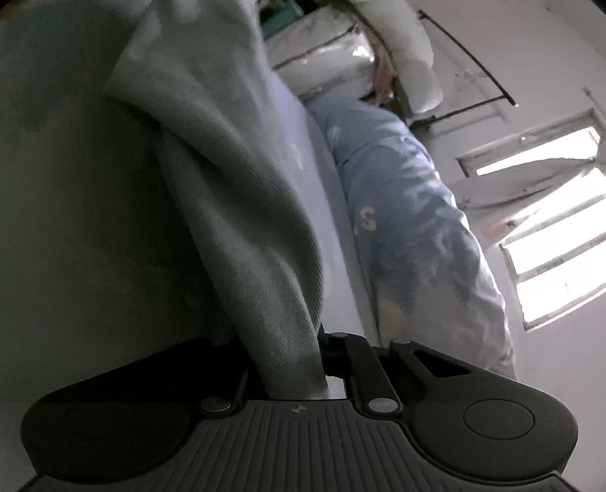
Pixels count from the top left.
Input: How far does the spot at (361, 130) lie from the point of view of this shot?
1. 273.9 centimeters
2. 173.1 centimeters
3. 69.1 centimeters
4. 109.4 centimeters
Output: 3.
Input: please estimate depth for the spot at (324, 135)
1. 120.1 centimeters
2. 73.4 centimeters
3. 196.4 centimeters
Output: 2.
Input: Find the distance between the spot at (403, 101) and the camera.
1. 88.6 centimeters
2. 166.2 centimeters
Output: 1.
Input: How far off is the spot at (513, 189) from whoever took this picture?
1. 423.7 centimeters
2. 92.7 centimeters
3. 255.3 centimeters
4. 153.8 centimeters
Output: 2.
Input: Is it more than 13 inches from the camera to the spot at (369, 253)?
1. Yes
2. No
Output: 1.
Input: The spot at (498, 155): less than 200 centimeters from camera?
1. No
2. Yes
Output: 2.
